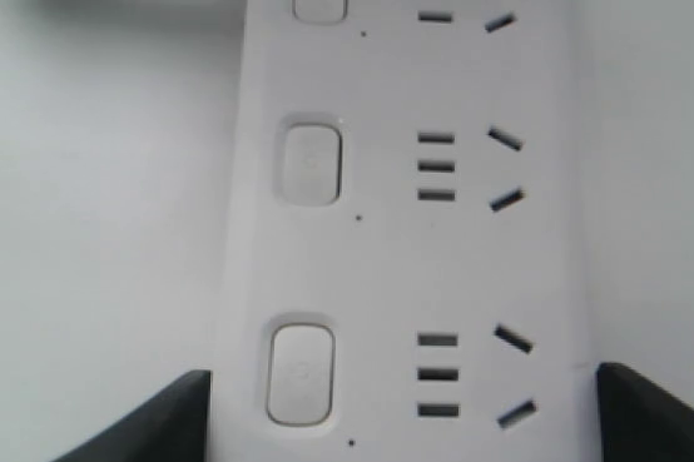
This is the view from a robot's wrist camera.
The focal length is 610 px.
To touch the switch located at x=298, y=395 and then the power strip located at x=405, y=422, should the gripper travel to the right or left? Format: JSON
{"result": "right"}

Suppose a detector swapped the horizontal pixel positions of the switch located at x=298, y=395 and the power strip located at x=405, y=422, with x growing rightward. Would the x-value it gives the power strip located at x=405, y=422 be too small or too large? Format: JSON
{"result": "too small"}

